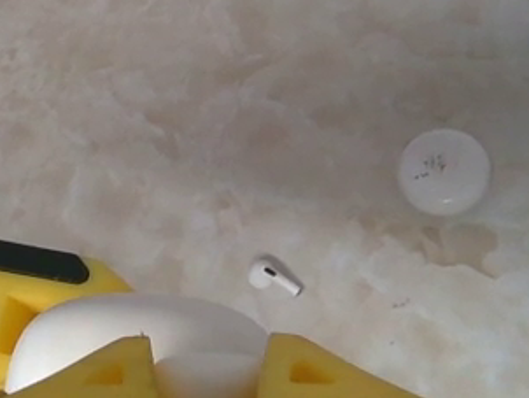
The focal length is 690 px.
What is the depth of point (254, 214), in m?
0.435
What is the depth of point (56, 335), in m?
0.106
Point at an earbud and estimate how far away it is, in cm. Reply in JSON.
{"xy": [268, 272], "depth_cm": 40.7}
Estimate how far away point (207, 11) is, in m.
0.528
